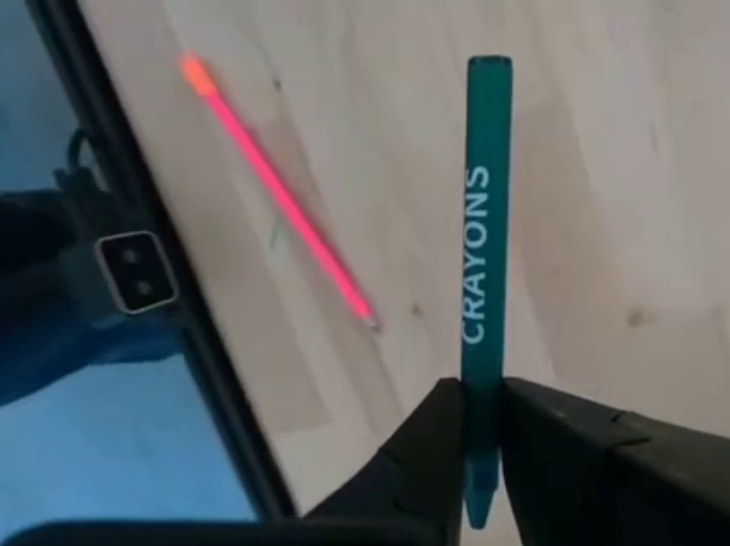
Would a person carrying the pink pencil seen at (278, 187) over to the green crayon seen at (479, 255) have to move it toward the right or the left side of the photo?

Right

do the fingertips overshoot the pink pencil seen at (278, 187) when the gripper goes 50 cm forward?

Yes

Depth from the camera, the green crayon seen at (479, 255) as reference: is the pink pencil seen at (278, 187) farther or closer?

Farther

